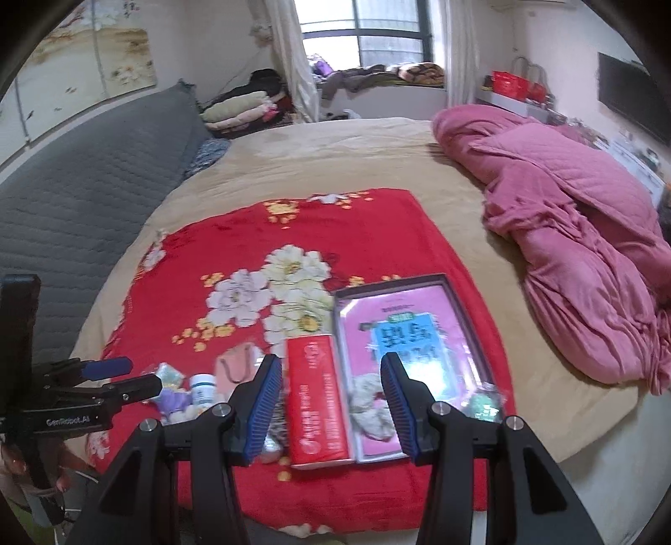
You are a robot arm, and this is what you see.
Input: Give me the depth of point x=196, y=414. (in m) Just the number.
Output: 0.327
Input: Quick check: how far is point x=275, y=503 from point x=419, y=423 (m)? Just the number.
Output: 0.322
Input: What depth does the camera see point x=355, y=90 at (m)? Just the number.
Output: 2.098
